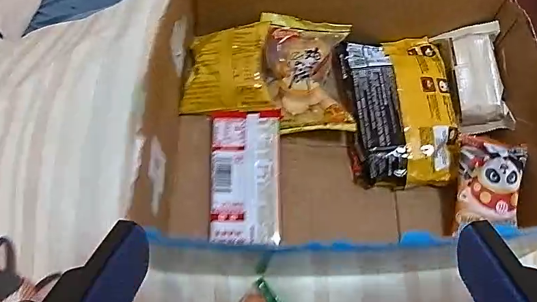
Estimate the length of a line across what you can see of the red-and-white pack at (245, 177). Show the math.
Real size ≈ 5.1 cm
Opposite edges: (211, 177), (277, 177)
Size in pixels = 277 - 211 = 66 px
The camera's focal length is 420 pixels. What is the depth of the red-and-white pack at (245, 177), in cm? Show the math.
Distance = focal length * real size / size in pixels = 420 * 5.1 / 66 = 32.5 cm
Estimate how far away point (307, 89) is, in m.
0.344
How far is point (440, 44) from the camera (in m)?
0.395
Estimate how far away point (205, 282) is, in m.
0.306
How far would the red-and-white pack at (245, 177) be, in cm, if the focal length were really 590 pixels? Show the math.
Distance = focal length * real size / size in pixels = 590 * 5.1 / 66 = 45.6 cm
